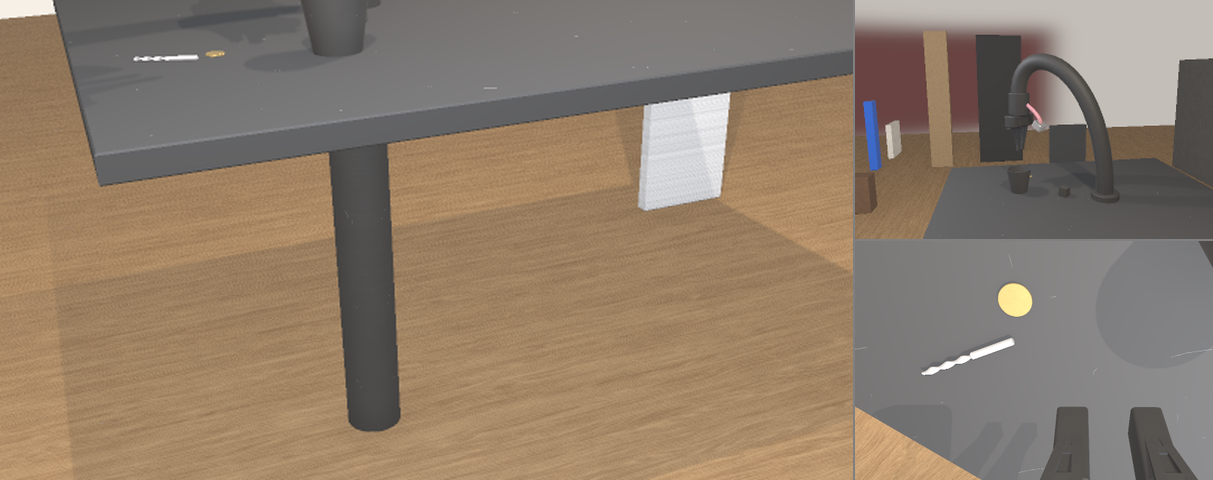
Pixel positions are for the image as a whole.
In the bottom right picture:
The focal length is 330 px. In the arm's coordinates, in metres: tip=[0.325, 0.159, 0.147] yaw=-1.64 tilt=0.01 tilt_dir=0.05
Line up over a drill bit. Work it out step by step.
Drill bit: pixel (972, 356)
Where the gripper would land: (1095, 302)
Error right in the image ≈ -0.086 m
Error up in the image ≈ -0.038 m
Image right, in the arm's axes = (cos(yaw), sin(yaw)) = (cos(-1.64), sin(-1.64)) = (-0.069, -0.998)
Image up, in the arm's axes = (-sin(yaw), cos(yaw)) = (0.998, -0.069)
Move = error right · image right + error up · image up = -0.086 · (-0.069, -0.998) + (-0.038) · (0.998, -0.069) = (-0.032, 0.088) m
Target = tip + move = (0.325, 0.159) + (-0.032, 0.088) = (0.293, 0.247) m
Distance to move = √((-0.032)² + 0.088²) = 0.094 m
Already lined up (within 0.02 m)? 0.094 ≥ 0.02, so no
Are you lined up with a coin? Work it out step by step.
Coin: pixel (1014, 299)
Where the gripper would land: (1095, 302)
Error right in the image ≈ -0.052 m
Error up in the image ≈ 0.002 m
Image right, in the arm's axes = (cos(yaw), sin(yaw)) = (cos(-1.64), sin(-1.64)) = (-0.069, -0.998)
Image up, in the arm's axes = (-sin(yaw), cos(yaw)) = (0.998, -0.069)
Move = error right · image right + error up · image up = -0.052 · (-0.069, -0.998) + 0.002 · (0.998, -0.069) = (0.006, 0.052) m
Target = tip + move = (0.325, 0.159) + (0.006, 0.052) = (0.331, 0.211) m
Distance to move = √(0.006² + 0.052²) = 0.052 m
Lined up (within 0.02 m)? 0.052 ≥ 0.02, so no
